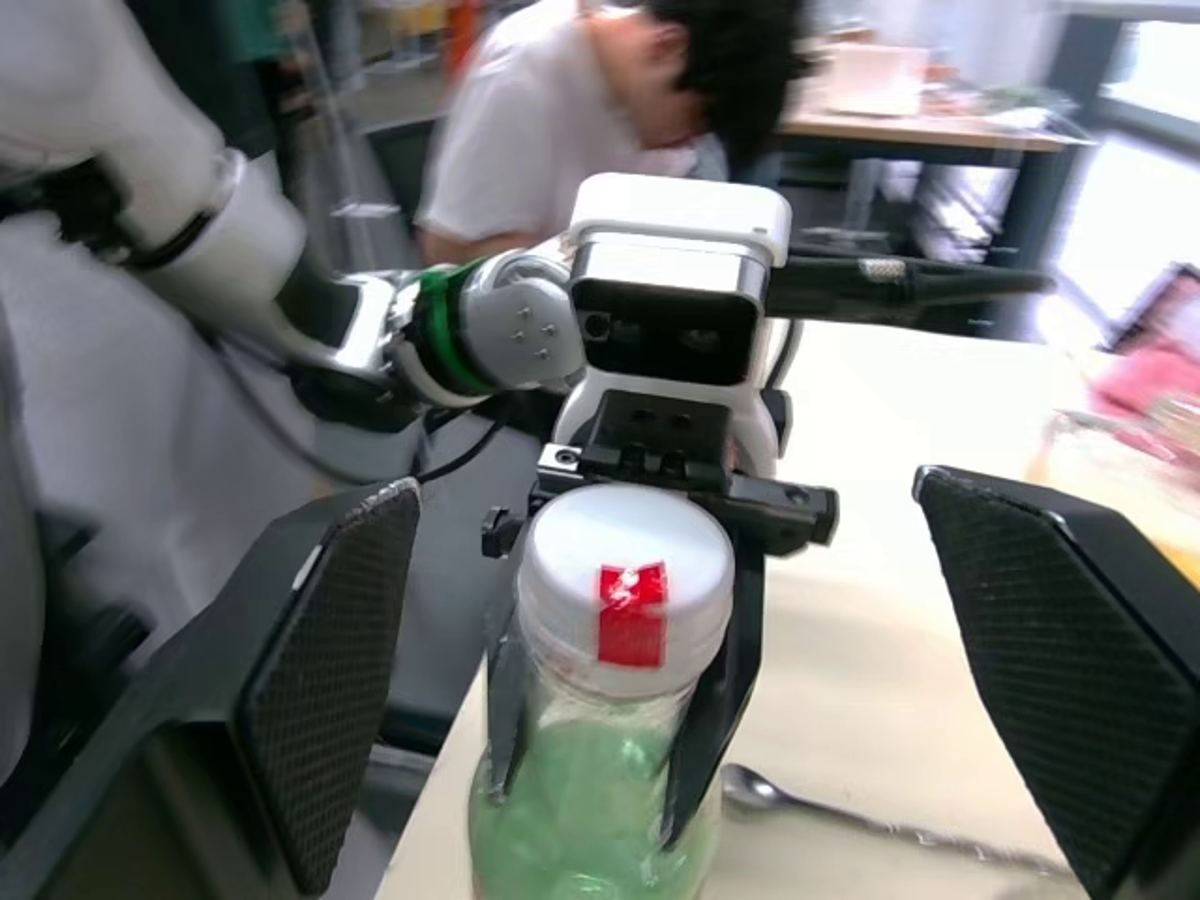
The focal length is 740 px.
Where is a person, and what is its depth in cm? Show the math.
Location: (619, 113)
Edge pixels: (430, 155), (797, 41)
Apparent size = √((797 − 430)² + (155 − 41)²) = 384 px
Actual size ≈ 45.3 cm
Distance = focal length × actual size ÷ apparent size = 740 × 45.3 ÷ 384 = 87.3 cm
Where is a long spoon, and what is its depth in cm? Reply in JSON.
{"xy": [844, 818], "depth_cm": 28.6}
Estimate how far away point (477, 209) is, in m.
0.922
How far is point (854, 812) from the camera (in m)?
0.288
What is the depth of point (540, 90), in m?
0.902
